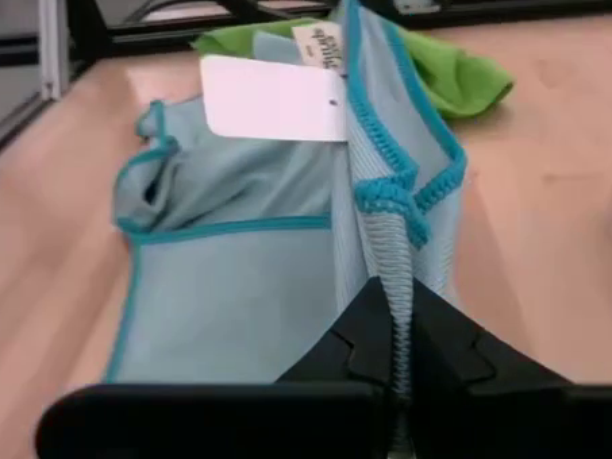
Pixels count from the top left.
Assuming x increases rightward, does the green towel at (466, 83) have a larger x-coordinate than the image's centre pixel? Yes.
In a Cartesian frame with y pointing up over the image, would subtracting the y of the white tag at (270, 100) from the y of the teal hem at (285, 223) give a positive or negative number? Negative.
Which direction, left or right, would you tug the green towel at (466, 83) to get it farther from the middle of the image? Right.
